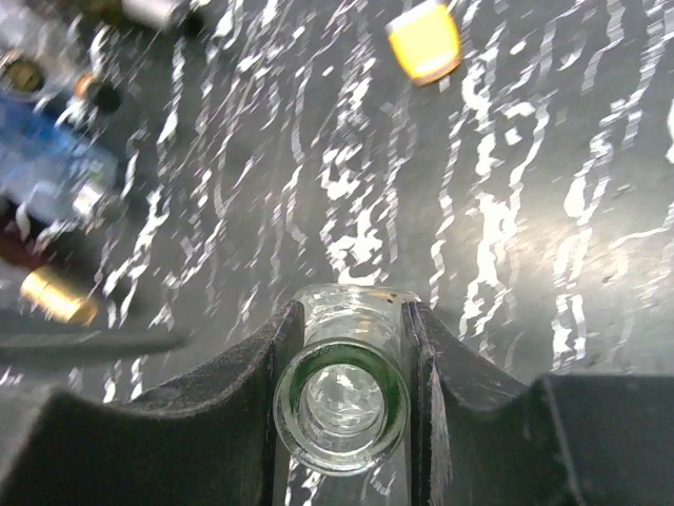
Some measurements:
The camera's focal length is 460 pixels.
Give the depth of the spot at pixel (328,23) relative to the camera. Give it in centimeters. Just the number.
39.7
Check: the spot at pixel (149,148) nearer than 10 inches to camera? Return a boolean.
false
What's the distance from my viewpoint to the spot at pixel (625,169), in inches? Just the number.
11.8
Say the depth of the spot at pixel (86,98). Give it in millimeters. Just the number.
412
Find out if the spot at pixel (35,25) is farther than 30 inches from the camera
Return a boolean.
false
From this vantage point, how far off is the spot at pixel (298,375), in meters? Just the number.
0.125
